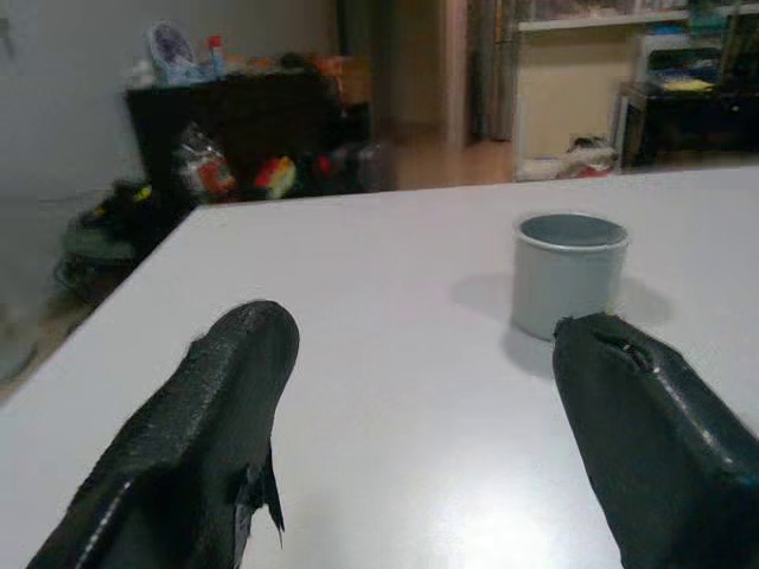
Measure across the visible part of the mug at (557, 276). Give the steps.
Real span ≈ 7.6 cm
Opposite edges: (514, 275), (619, 279)
Span in pixels = √((619 - 514)² + (279 - 275)²) = 105 px
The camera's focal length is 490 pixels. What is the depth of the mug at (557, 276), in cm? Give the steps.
Depth = focal length · real span / span in pixels = 490 · 7.6 / 105 = 35.5 cm
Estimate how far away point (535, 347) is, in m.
0.37
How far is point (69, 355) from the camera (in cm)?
39.8
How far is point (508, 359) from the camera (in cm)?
36.2
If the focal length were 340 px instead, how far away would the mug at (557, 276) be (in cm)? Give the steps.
Depth = focal length · real span / span in pixels = 340 · 7.6 / 105 = 24.6 cm
